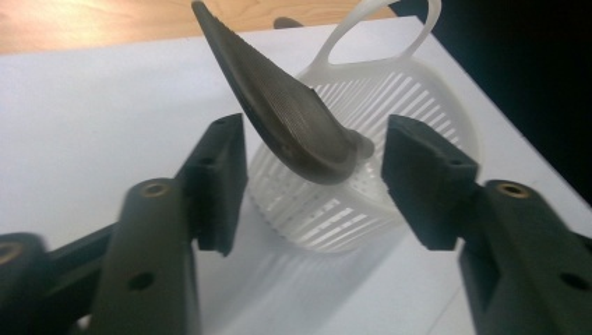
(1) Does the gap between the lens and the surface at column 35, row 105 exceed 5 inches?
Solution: Yes.
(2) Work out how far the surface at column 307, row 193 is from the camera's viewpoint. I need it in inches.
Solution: 6.0 inches.
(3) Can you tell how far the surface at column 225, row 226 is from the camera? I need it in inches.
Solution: 3.4 inches.
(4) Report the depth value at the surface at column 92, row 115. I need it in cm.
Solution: 19.4 centimetres.
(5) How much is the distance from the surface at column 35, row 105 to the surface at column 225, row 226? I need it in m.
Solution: 0.178 metres.
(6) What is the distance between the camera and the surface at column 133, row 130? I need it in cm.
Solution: 20.1 centimetres.
